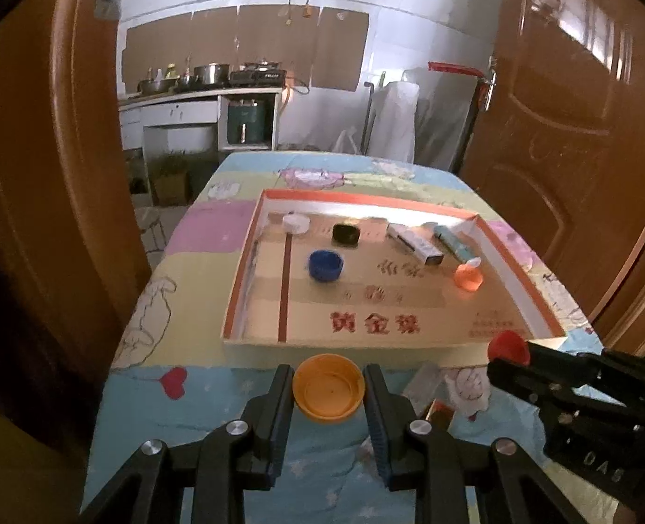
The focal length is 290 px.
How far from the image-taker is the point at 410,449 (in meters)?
0.065

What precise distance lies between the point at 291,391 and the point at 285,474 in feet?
0.254

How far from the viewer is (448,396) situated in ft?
0.579

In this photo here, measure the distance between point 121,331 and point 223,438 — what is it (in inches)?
7.75

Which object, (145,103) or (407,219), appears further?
(145,103)

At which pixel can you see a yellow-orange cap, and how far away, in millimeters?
[327, 387], 108 millimeters

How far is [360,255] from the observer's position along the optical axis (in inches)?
11.41

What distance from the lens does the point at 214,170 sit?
5.539 ft

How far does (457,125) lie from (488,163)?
0.458m

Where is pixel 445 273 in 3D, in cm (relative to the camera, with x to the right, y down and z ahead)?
(13.1, 1.0, 28.6)

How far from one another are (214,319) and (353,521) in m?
0.175

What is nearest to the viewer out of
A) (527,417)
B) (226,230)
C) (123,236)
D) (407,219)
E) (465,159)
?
(527,417)

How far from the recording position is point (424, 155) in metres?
1.560

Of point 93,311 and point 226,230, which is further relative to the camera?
point 226,230

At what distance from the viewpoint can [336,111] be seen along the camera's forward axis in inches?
73.95

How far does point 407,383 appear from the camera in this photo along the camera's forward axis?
0.184 metres

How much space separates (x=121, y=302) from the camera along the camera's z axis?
20.2 cm

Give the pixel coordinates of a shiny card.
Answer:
[437, 411]

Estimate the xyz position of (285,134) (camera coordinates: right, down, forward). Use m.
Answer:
(-0.268, -0.928, 1.934)
